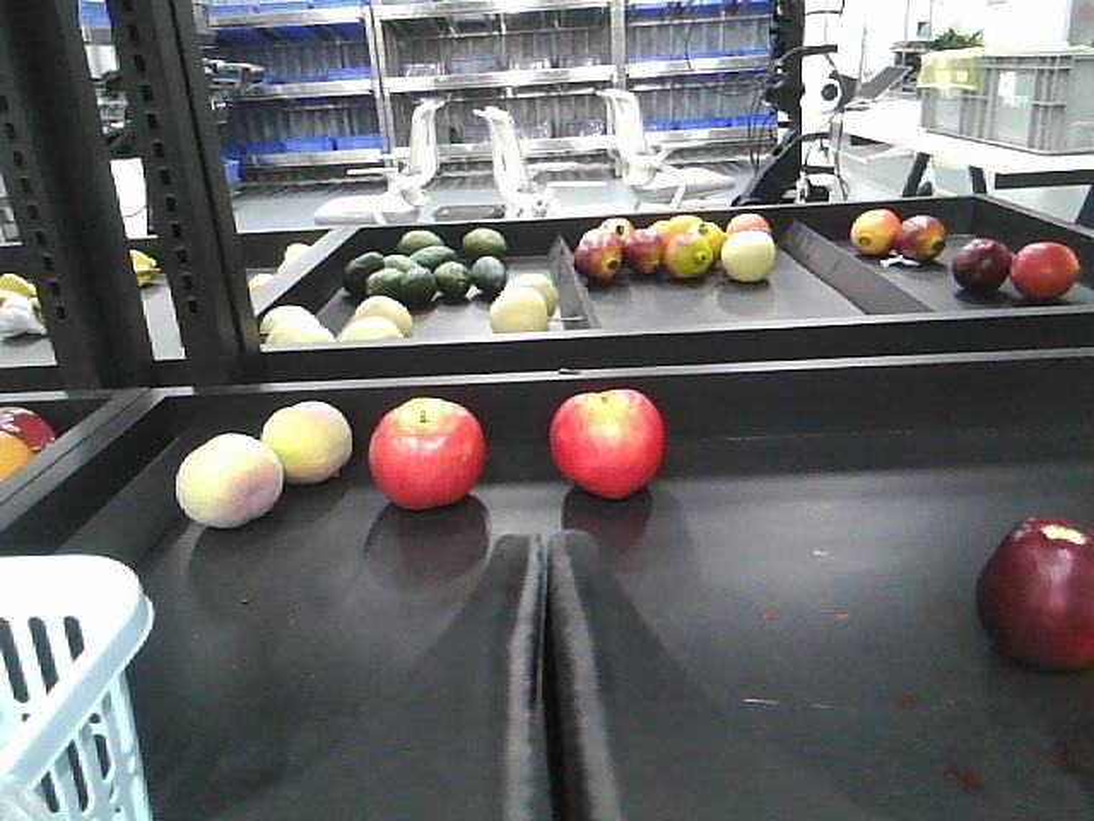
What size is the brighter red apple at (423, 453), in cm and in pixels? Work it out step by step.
True size ≈ 9.7 cm
Opposite edges: (370, 453), (486, 453)
Size in the image = 486 − 370 = 116 px
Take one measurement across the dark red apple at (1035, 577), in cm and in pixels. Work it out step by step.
True size ≈ 8.3 cm
Opposite edges: (1035, 519), (1035, 666)
Size in the image = 666 − 519 = 147 px
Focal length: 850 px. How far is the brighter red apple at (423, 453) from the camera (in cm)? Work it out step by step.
Distance = focal length × true size ÷ size in the image = 850 × 9.7 ÷ 116 = 71.1 cm
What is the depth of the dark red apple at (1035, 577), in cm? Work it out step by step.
Distance = focal length × true size ÷ size in the image = 850 × 8.3 ÷ 147 = 48.0 cm
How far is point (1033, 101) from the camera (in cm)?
197.7
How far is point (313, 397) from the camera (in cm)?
82.2
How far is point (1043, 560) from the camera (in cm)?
47.6
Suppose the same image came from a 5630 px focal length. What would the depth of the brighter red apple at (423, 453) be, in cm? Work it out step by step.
Distance = focal length × true size ÷ size in the image = 5630 × 9.7 ÷ 116 = 470.8 cm
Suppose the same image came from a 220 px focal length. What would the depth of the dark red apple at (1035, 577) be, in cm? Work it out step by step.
Distance = focal length × true size ÷ size in the image = 220 × 8.3 ÷ 147 = 12.4 cm
